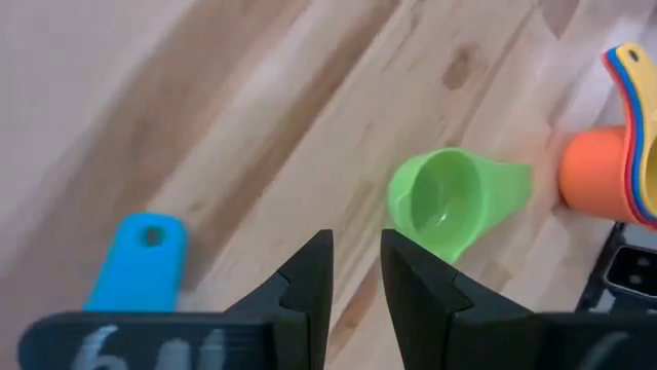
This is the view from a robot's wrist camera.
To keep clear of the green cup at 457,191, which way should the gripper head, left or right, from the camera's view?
left
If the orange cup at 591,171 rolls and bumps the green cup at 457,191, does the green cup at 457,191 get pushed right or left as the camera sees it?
left
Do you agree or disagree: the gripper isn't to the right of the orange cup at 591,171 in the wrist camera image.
agree
